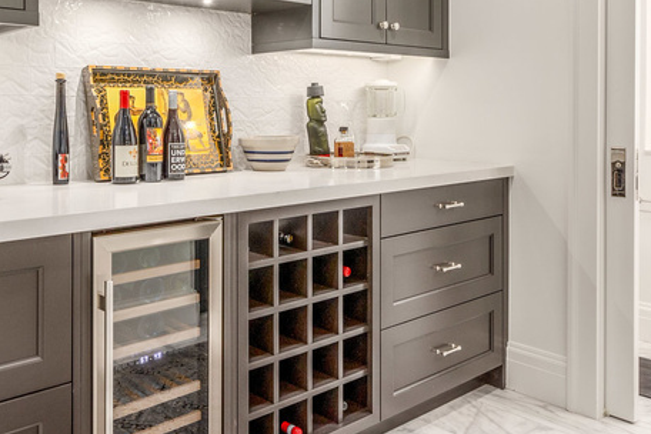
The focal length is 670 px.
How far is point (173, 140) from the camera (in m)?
2.38
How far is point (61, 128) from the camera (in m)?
2.23
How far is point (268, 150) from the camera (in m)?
2.71
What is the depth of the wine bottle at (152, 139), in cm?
233.6
